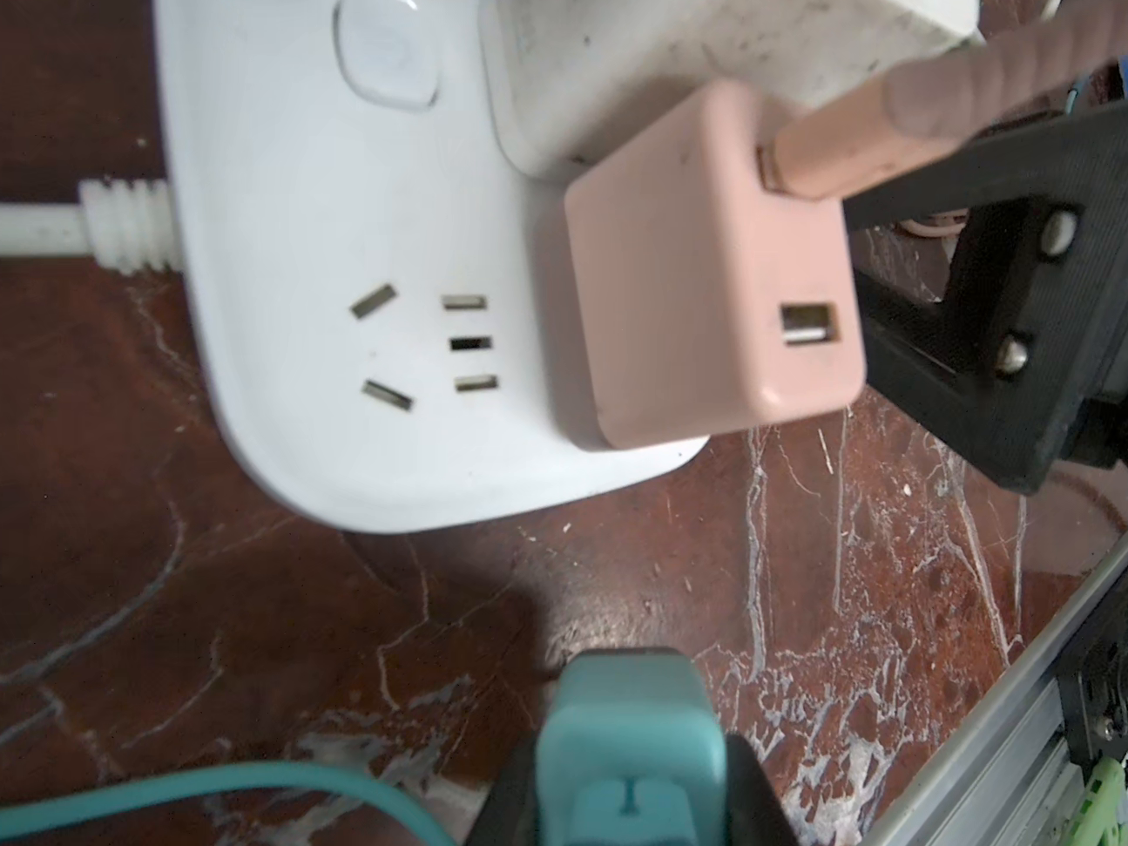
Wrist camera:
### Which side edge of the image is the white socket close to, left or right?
Left

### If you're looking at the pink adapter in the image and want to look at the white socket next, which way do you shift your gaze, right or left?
Left

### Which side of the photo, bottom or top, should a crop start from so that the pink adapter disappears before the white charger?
Bottom

